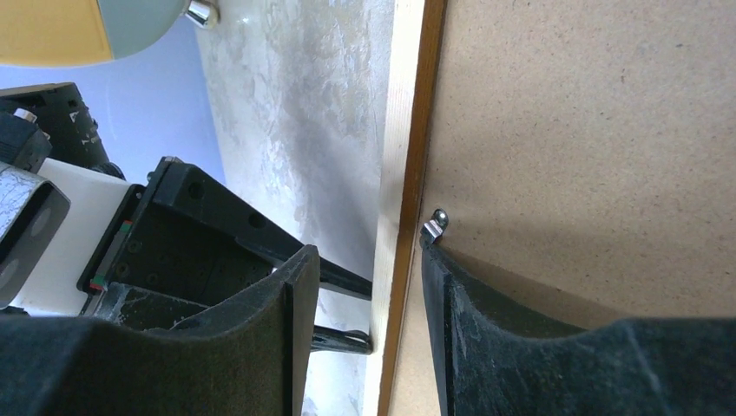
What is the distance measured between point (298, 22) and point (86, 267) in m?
0.17

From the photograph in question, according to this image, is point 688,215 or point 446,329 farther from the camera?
point 446,329

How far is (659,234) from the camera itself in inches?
3.36

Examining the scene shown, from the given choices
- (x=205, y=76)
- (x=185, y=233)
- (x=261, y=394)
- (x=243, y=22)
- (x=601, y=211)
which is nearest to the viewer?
(x=261, y=394)

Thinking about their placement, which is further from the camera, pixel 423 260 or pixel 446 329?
pixel 423 260

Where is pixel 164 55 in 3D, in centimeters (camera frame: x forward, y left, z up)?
(46.8, 26.4, 20.0)

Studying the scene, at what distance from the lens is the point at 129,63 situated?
0.45 metres

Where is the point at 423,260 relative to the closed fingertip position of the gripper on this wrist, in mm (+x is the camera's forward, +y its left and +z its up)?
(1, -21, -3)

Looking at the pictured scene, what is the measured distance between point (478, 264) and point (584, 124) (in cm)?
6.0

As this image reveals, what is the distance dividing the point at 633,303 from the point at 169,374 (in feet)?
0.33

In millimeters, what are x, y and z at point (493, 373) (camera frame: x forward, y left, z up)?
(63, -20, -27)

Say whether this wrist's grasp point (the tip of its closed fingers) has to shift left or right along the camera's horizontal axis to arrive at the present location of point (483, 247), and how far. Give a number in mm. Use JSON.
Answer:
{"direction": "right", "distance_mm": 39}

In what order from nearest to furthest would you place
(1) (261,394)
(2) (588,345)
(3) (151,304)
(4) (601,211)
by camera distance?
1. (2) (588,345)
2. (1) (261,394)
3. (4) (601,211)
4. (3) (151,304)

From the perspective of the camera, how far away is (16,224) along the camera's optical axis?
0.11 meters

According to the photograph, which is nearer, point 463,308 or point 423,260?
point 463,308

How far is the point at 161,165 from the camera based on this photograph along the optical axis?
0.548ft

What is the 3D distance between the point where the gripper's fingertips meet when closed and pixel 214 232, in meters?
0.08

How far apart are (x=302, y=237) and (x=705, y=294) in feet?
0.87

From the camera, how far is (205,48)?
17.19 inches

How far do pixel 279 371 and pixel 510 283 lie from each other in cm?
7.7

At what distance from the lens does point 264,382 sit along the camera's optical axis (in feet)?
0.25

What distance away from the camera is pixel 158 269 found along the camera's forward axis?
165 mm

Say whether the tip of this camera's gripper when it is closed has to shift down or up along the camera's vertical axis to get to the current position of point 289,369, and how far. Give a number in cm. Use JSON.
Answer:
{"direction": "down", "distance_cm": 2.5}

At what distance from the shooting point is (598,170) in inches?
3.65

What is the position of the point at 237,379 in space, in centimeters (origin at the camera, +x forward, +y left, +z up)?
(6.1, 2.2, -2.7)

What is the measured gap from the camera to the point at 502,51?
104 millimetres

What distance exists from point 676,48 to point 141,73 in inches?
21.37
